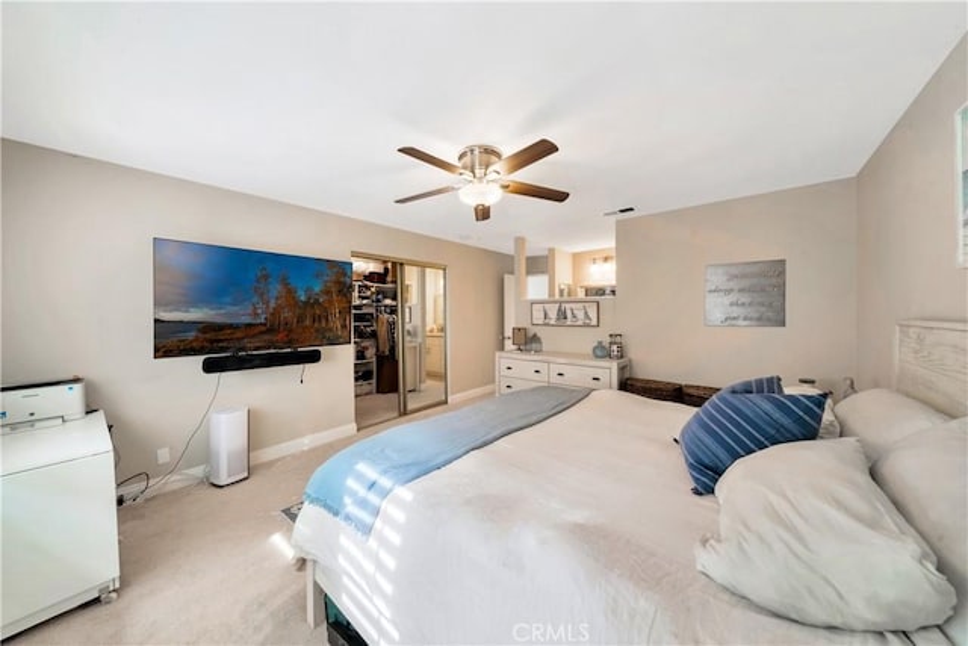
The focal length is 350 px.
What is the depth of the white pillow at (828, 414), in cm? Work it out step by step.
Endpoints: (798, 383), (838, 437)
Physical size ≈ 27.6 cm
Size in pixels = √((838 - 798)² + (437 - 383)²) = 67 px
Depth = focal length × physical size / size in pixels = 350 × 27.6 / 67 = 144.2 cm
